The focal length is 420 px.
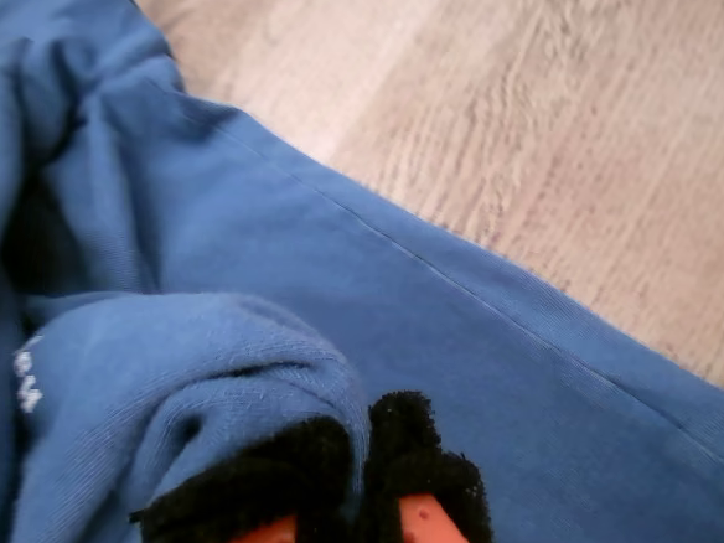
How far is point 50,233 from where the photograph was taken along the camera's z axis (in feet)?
0.540

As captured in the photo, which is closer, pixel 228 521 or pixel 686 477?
pixel 228 521

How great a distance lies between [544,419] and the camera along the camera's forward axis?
0.427 ft

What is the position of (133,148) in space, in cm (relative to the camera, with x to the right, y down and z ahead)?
(-10.1, -5.5, 17.9)

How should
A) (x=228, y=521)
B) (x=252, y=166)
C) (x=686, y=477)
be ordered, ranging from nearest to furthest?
(x=228, y=521) → (x=686, y=477) → (x=252, y=166)

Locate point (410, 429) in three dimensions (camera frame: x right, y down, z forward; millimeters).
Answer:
(11, 34, 93)

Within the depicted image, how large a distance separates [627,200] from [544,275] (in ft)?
0.127

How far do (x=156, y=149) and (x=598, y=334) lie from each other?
183mm

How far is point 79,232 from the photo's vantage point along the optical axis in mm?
163

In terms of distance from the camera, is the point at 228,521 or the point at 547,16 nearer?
the point at 228,521

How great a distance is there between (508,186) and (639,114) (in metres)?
0.053

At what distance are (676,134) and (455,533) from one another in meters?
0.153

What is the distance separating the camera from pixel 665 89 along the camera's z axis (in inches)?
6.28

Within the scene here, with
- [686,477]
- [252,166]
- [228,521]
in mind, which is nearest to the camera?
[228,521]

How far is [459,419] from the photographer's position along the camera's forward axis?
13.4cm

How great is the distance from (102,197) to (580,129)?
0.615 feet

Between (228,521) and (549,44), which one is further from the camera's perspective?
(549,44)

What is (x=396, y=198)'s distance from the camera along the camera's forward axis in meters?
0.160

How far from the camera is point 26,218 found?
0.548 feet

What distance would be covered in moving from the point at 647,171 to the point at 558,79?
0.048 metres

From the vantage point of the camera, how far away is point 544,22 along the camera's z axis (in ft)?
0.580

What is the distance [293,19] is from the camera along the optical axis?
19.8cm

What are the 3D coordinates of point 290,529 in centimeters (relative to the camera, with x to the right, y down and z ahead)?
(-1.2, 4.4, 7.2)
